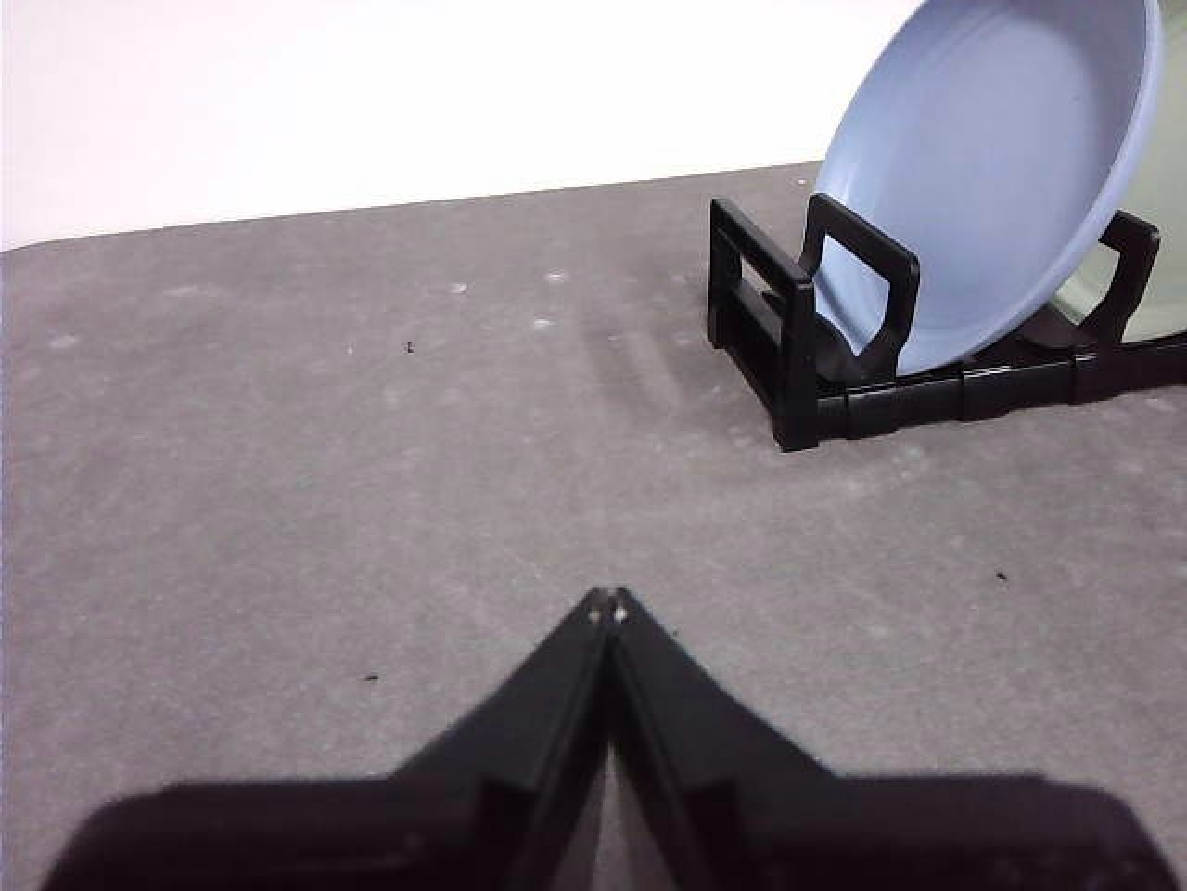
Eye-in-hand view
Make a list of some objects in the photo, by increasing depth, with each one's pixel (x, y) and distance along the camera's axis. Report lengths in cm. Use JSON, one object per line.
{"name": "black dish rack", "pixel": [811, 385], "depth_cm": 35.8}
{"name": "light blue plate", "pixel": [998, 142], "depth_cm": 37.9}

